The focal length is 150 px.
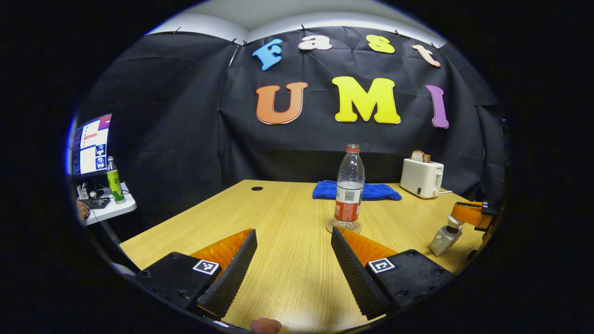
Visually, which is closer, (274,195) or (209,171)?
(274,195)

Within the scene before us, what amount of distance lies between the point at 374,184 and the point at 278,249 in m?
0.522

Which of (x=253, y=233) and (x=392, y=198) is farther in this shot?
(x=392, y=198)

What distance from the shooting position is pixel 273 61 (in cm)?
72.3

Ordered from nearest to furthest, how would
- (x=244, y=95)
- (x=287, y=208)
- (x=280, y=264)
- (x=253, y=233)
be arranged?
1. (x=253, y=233)
2. (x=280, y=264)
3. (x=287, y=208)
4. (x=244, y=95)

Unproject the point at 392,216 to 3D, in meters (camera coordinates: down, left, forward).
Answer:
(0.148, -0.275, 0.338)

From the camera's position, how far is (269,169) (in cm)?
80.9

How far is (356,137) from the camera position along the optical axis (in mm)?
650

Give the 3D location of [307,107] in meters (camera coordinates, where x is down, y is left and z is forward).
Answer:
(-0.371, -0.062, 0.702)

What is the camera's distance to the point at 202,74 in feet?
1.981

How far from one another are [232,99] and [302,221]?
2.915 feet

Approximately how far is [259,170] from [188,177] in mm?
430

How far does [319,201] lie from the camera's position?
19.47 inches

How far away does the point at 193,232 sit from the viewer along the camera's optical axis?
26.3 centimetres

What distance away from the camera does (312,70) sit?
0.667 metres

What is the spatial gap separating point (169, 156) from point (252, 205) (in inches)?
22.87

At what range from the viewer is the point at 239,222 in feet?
1.119

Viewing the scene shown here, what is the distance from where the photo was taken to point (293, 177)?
787mm

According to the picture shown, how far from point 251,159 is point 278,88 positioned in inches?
19.75

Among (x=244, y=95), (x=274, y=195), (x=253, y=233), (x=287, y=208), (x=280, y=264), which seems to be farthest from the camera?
(x=244, y=95)

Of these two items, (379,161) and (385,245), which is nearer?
(385,245)

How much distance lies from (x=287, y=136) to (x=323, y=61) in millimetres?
578

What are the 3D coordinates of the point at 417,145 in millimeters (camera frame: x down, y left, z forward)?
(-148, -639, 577)
